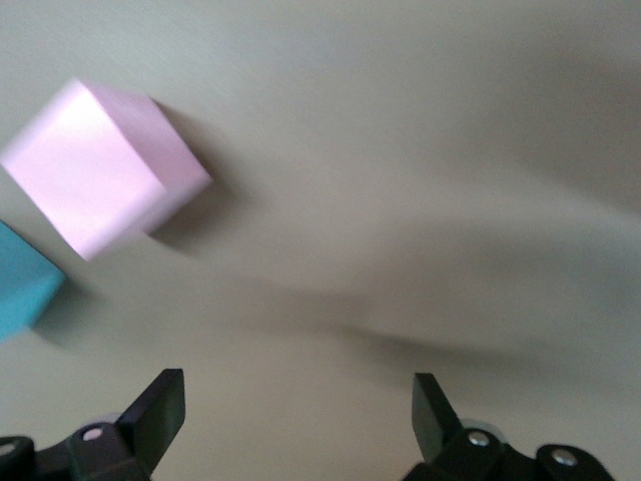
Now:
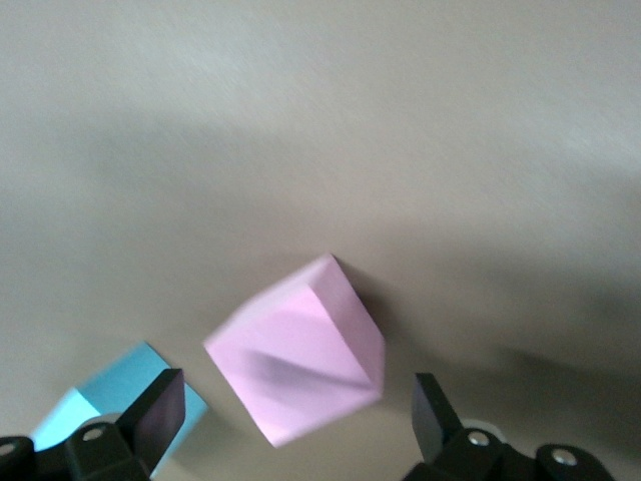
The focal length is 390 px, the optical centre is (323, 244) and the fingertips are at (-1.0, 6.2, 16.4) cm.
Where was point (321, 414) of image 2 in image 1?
[114, 211]
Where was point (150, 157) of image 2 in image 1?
out of view
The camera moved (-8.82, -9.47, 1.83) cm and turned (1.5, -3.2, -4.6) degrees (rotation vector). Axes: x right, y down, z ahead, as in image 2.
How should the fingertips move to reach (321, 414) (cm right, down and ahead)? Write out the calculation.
Same point in image 1: (114, 211)
Lens distortion: small
Corrected for the turn = (114, 211) rotated by (-1.5, 3.2, 4.6) degrees = (144, 207)
Parallax in y = 207 - 414 = -207 px
Pixels from centre = 207 - 244 = -37 px
Depth = (focal length * move down - pixels from centre * move ahead) / parallax = (390 * (-9.47) - (-37) * 1.83) / (-207) = (-3693.3 - (-67.71)) / (-207) = -3625.59 / (-207) = 17.5 cm
Right of the camera = (x - centre x) * depth / focal length = (321 - 323) * 17.5 / 390 = -0.1 cm
Down from the camera = (y - centre y) * depth / focal length = (414 - 244) * 17.5 / 390 = 7.6 cm
From the fingertips = (right, down, depth) - fingertips = (-0.1, 7.6, 17.5) - (-1.0, 6.2, 16.4) = (0.9, 1.4, 1.1) cm
If I closed now, would that point be between the fingertips? maybe
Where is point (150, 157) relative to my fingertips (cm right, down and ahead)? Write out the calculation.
Same point in image 1: out of view, so can't triangulate
Estimated depth: about 23.2 cm
Right of the camera = (x - centre x) * depth / focal length = (150 - 323) * 23.2 / 390 = -10.3 cm
Down from the camera = (y - centre y) * depth / focal length = (157 - 244) * 23.2 / 390 = -5.2 cm
From the fingertips = (right, down, depth) - fingertips = (-10.3, -5.2, 23.2) - (-1.0, 6.2, 16.4) = (-9.3, -11.4, 6.8) cm
If I closed now, would that point be between the fingertips? no
